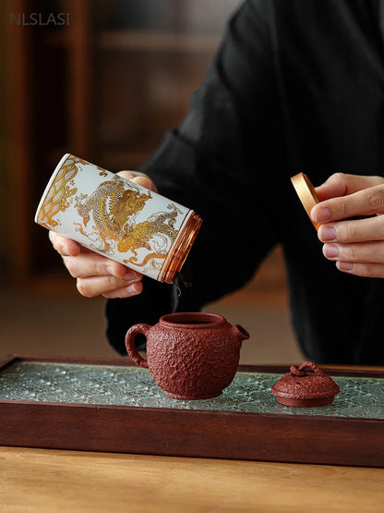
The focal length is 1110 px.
Before the grasp: does the ceramic tea canister fit within a 140 millimeters grip aperture? Return a boolean.
Answer: True
Planning a pinch grasp on the red clay teapot: how wide is it, in millimeters? Just the number.
Answer: 97
Let me know the length of the ceramic tea canister. Give it in millimeters. Just the number.
Answer: 137
So how far is the ceramic tea canister at (118, 218) from the teapot lid at (306, 386), in millimeters? Just the number.
Answer: 219
Give me a length estimate for the teapot lid at (306, 386). Give it in millimeters. Just the number.
Answer: 56
